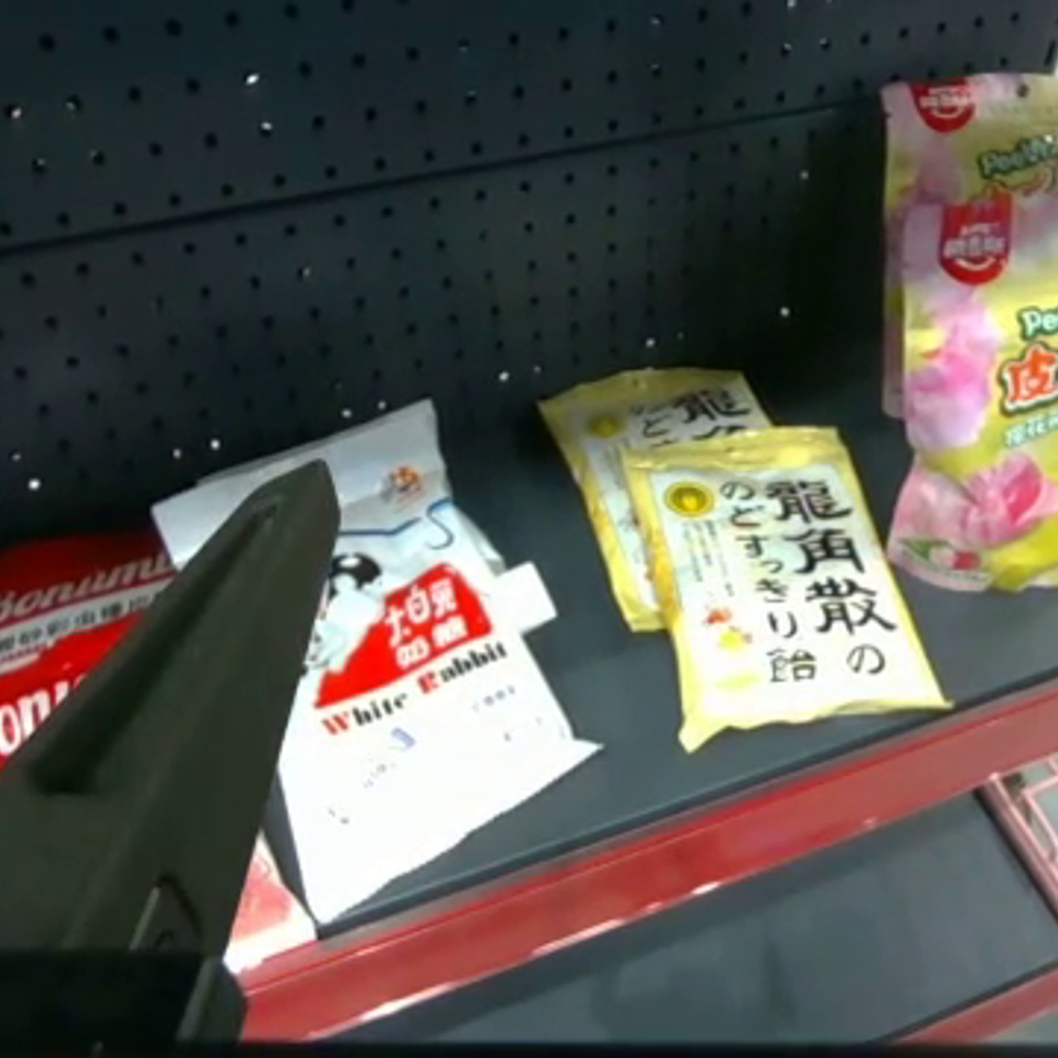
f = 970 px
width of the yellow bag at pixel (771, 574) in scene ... 12.3 centimeters.
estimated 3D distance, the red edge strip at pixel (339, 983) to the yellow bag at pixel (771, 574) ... 27.0 centimeters.
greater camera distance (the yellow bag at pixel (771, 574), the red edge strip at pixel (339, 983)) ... The yellow bag.
